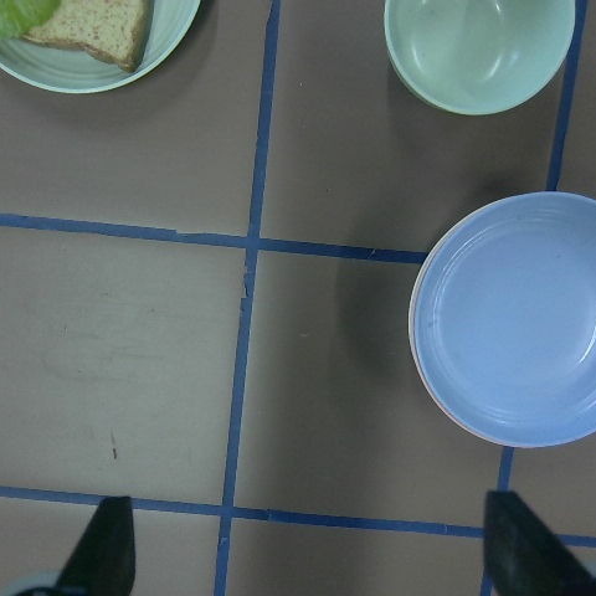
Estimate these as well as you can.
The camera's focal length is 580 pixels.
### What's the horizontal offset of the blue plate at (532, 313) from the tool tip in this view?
0.215m right

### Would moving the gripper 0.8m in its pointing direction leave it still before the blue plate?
no

